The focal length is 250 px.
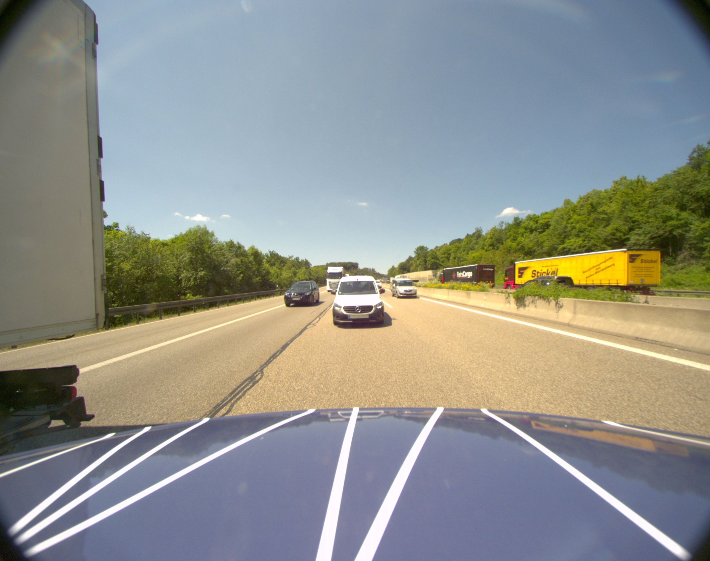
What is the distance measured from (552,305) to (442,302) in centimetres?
938

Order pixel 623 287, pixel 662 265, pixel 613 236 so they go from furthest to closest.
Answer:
1. pixel 613 236
2. pixel 623 287
3. pixel 662 265

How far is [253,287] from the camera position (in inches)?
1446

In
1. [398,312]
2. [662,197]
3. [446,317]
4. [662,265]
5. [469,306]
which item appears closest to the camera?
[446,317]

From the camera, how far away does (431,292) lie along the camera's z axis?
22.1m

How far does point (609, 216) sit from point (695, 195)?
8450 mm

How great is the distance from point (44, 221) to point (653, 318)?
978 cm

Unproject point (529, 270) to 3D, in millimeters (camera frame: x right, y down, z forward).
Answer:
(21402, -1552, 30901)

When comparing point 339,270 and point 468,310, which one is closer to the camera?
point 468,310

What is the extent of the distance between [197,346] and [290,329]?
9.57ft

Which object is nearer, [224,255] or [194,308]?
[194,308]

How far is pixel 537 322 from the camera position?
887 centimetres

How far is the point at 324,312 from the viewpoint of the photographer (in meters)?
13.8

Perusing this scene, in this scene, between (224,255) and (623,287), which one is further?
(224,255)

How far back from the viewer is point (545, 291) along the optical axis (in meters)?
10.0

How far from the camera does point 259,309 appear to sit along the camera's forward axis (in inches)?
637

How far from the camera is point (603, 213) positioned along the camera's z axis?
112 feet

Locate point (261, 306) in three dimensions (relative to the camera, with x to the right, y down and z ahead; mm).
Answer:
(-6853, 1675, 17981)

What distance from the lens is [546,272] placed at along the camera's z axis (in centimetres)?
2820

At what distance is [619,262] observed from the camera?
20321mm

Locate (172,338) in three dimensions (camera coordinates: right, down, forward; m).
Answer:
(-5.92, 1.77, 8.02)

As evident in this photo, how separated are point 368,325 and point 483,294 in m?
7.40

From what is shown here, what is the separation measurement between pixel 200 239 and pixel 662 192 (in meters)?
52.1
